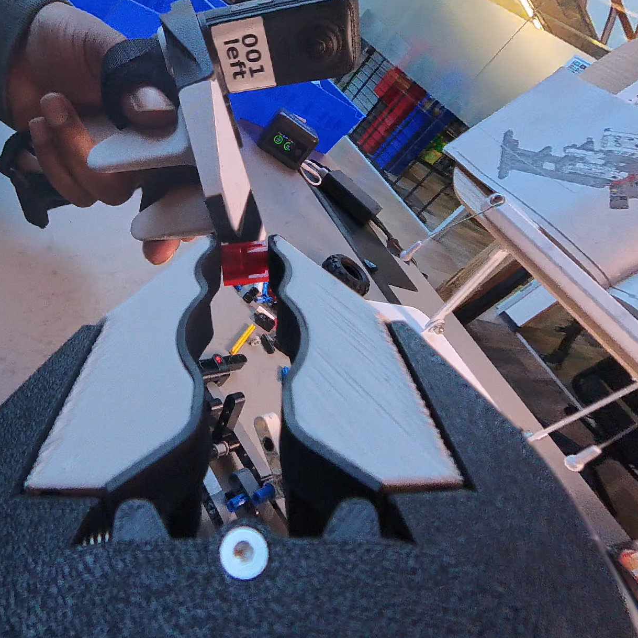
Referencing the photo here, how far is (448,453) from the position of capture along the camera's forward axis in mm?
75

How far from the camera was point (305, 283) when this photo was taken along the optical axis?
4.33 inches

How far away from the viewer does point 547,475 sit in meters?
0.074

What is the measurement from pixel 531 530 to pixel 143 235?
16.8 centimetres

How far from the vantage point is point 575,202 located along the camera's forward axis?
14.67 inches

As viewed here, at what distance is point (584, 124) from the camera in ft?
1.303

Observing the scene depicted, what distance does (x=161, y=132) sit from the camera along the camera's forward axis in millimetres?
152

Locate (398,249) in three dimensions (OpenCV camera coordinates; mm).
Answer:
(118, -118, 702)

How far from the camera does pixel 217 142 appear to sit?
13.6 cm

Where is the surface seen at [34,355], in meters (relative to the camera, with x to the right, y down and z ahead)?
(-0.140, 0.017, 0.187)

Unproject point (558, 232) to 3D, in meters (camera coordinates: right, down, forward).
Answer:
(0.184, -0.073, 0.369)

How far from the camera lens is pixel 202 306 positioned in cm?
9.8

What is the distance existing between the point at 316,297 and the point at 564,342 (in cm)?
419.2

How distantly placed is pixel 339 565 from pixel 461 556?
1.8 centimetres

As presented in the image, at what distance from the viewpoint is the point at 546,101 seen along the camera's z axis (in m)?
0.418

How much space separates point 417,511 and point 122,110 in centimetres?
17.8
